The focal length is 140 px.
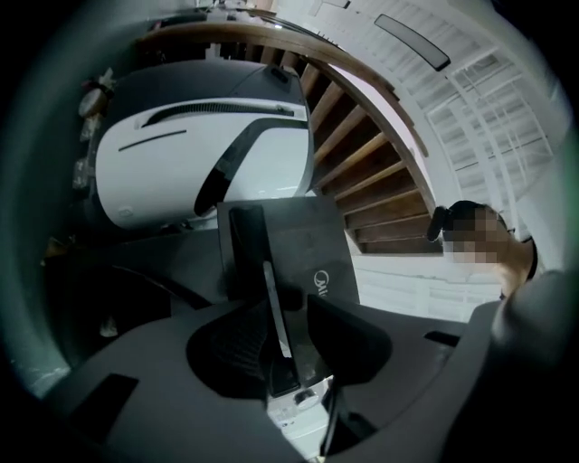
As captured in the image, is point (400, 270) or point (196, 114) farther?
point (400, 270)

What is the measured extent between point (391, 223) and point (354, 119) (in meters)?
1.32

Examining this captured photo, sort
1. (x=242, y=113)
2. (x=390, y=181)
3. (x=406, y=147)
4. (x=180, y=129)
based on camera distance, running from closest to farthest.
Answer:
(x=180, y=129) < (x=242, y=113) < (x=406, y=147) < (x=390, y=181)

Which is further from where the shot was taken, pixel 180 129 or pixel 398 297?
pixel 398 297

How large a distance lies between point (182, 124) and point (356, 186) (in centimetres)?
162.4

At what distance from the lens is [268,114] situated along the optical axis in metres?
0.42

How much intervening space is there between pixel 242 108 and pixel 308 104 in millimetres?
1260

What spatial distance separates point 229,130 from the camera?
37.1 centimetres

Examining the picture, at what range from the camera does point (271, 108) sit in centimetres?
42.8

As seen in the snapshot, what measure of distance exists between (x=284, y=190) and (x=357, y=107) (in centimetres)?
106.8

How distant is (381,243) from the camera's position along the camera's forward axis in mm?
1871

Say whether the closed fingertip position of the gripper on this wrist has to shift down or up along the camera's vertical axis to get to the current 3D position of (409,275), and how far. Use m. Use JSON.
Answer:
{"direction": "down", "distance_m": 0.562}

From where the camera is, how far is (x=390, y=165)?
102.4 centimetres

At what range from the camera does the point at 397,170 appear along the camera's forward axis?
1068mm

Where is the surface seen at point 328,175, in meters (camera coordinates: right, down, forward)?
(0.495, -0.650, 1.671)

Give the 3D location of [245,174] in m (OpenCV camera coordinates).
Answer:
(-0.152, -0.179, 0.439)

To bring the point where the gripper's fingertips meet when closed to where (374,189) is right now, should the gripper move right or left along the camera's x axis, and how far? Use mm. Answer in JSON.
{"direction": "right", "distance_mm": 956}

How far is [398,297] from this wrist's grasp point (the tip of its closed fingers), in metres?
2.55

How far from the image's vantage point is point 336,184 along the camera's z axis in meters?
1.76

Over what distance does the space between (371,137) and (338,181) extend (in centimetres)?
75.0

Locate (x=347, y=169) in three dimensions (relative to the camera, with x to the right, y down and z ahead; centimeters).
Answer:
(69.3, -68.6, 151.5)

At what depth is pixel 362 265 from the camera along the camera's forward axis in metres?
2.10

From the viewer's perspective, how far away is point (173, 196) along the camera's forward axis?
34.8 centimetres

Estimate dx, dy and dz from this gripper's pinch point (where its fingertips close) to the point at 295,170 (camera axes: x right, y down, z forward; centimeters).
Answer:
(1.2, -27.2, 40.4)

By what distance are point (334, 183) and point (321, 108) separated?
94.0 centimetres

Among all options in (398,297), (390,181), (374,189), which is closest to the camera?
(390,181)

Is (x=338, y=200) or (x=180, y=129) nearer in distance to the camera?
(x=180, y=129)
